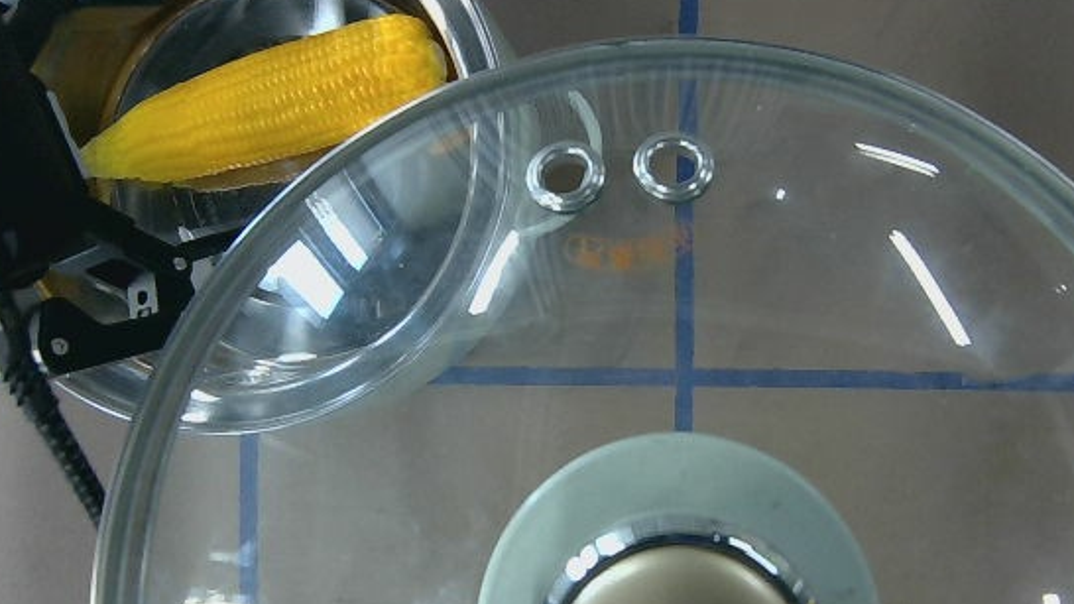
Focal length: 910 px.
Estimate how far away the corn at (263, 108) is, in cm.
40.3
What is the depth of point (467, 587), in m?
0.222
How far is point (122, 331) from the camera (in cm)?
29.7
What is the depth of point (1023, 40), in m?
0.489
